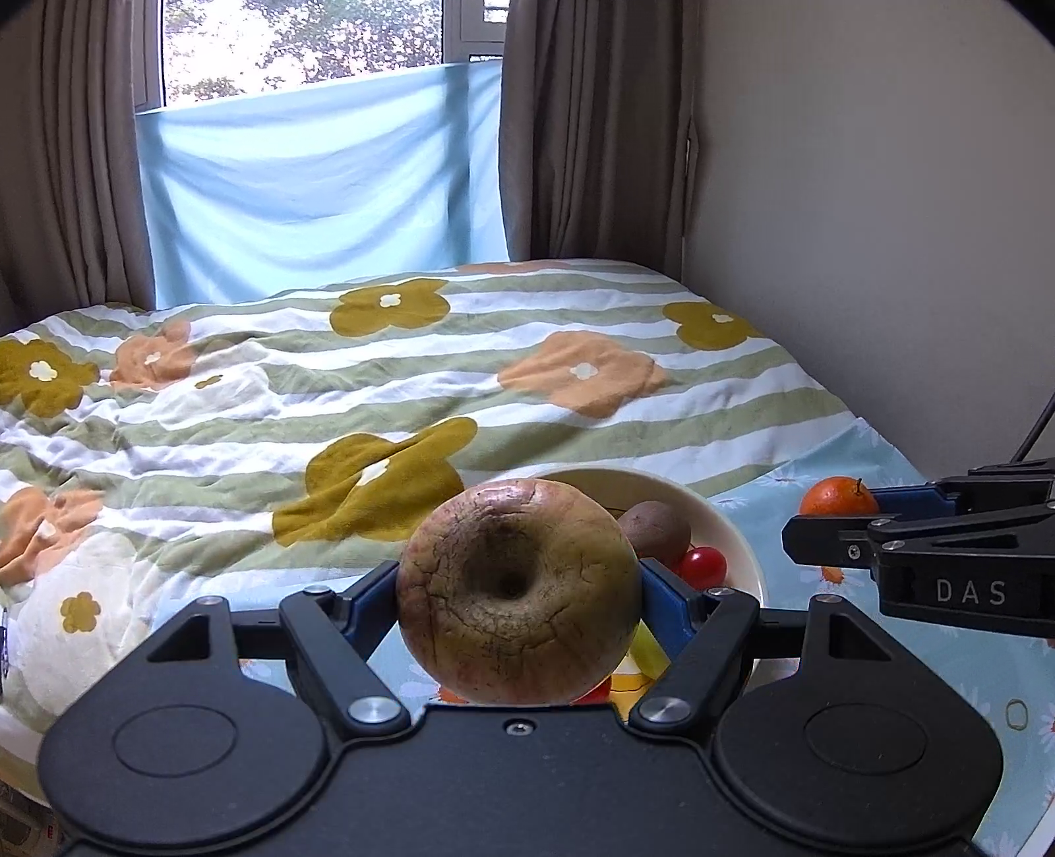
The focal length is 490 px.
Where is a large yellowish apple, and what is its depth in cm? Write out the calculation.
Location: (518, 584)
Edge pixels: (397, 591), (640, 591)
Apparent size = 640 - 397 = 243 px
Real size ≈ 6.3 cm
Depth = focal length × real size / apparent size = 490 × 6.3 / 243 = 12.7 cm
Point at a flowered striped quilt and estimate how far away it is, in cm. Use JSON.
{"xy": [188, 450], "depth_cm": 67.8}
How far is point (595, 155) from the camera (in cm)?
121.9
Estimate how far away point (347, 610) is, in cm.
10.3
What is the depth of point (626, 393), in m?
0.790
